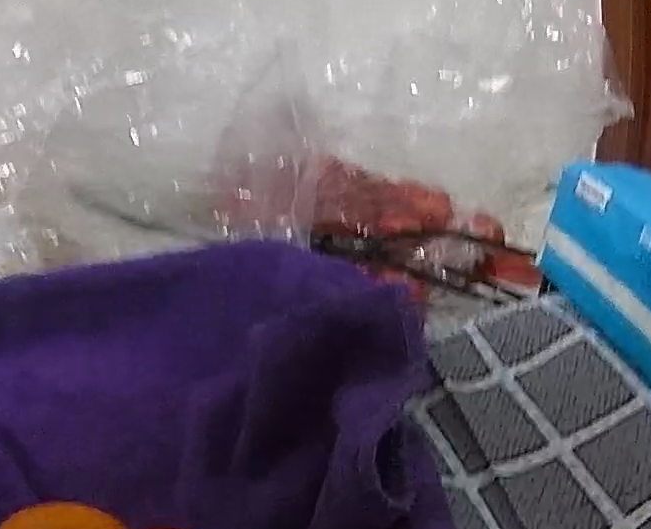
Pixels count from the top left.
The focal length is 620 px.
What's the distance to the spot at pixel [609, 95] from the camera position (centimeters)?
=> 34.6 cm
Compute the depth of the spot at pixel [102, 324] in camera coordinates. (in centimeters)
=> 23.4 cm
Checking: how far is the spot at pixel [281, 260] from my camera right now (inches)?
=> 9.4 in
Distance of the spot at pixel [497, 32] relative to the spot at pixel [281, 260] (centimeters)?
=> 21.5 cm
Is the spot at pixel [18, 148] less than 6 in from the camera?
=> no
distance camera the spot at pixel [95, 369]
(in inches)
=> 8.8 in
